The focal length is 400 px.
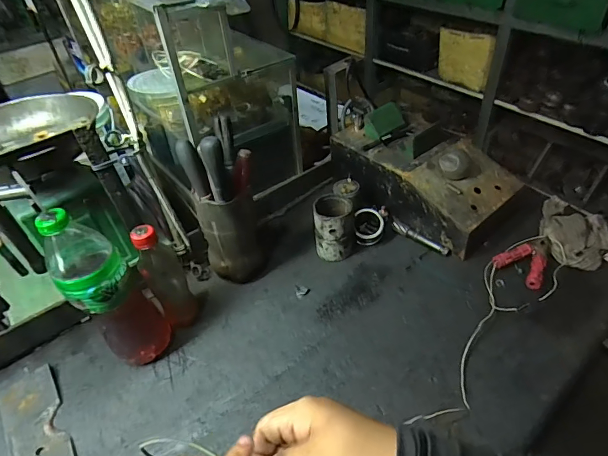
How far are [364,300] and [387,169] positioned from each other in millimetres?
248

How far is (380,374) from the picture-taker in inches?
22.79

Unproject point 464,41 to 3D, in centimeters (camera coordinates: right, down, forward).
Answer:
(59.8, -69.3, 145.5)

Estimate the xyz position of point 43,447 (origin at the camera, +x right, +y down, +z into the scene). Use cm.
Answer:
(-33.5, 28.5, 54.8)

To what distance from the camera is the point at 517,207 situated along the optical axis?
0.819m

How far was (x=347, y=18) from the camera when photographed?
186.3cm

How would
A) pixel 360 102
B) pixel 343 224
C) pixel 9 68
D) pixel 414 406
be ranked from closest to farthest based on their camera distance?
1. pixel 414 406
2. pixel 343 224
3. pixel 360 102
4. pixel 9 68

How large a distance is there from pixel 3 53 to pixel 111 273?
2.477m

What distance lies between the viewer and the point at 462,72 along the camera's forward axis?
1.484 m

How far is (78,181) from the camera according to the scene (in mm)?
712

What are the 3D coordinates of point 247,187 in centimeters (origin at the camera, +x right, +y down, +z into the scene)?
(-8.5, -6.2, 62.5)

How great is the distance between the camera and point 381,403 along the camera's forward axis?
1.797 ft

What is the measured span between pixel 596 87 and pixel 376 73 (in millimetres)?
938

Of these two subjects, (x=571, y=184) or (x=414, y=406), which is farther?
(x=571, y=184)

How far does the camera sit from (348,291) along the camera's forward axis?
68.5 centimetres

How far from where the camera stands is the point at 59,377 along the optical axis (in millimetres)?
621

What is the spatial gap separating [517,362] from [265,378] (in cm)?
36.5

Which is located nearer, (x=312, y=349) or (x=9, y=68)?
(x=312, y=349)

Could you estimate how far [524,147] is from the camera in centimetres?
152.3

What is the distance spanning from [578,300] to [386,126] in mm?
461

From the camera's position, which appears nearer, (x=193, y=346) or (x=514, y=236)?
(x=193, y=346)

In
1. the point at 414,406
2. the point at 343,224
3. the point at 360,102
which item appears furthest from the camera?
the point at 360,102

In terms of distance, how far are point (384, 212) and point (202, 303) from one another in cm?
37.7
